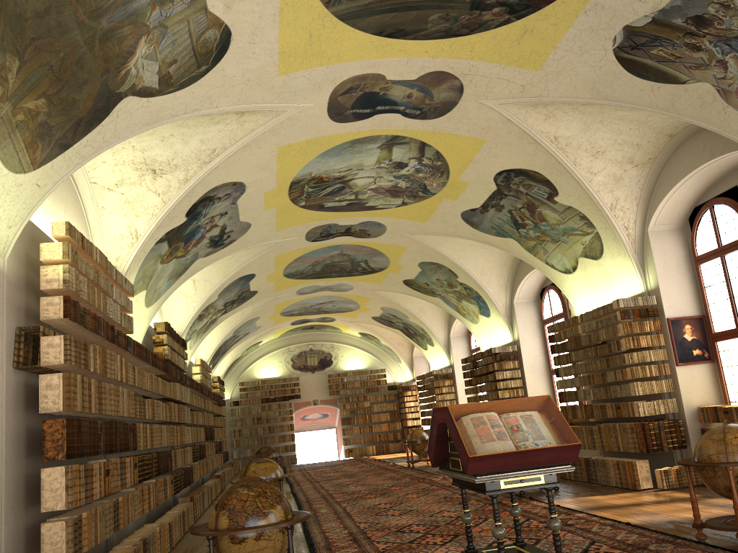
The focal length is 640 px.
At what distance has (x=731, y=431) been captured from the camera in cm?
767

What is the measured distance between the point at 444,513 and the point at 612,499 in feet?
10.3

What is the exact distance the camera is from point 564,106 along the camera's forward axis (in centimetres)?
1143

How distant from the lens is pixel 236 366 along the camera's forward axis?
36942mm

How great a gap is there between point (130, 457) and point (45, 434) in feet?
10.7

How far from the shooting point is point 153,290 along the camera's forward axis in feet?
47.0

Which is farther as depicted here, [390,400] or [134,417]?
[390,400]

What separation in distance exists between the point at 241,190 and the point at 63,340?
6.34 m

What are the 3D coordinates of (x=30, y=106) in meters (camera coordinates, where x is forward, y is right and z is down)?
(6.67, -3.53, -1.91)

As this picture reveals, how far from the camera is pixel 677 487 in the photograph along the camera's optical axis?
40.7ft

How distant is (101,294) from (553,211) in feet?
32.5

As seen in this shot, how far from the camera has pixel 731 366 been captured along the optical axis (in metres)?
12.8

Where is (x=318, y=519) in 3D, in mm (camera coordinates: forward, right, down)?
(13235, -1052, 4773)

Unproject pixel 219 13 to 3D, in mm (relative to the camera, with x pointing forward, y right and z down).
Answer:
(7768, -1818, -3358)

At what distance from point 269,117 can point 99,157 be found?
2900 millimetres

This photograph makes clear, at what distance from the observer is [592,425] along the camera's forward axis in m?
15.6

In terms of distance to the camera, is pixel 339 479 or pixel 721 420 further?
pixel 339 479

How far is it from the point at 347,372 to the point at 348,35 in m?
28.9

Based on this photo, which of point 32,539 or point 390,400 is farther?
point 390,400

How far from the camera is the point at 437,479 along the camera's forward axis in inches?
726

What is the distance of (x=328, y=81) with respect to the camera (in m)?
10.5

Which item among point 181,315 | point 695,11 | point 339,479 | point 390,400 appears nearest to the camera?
point 695,11

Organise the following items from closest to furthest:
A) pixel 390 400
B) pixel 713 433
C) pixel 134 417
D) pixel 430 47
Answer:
pixel 713 433
pixel 430 47
pixel 134 417
pixel 390 400
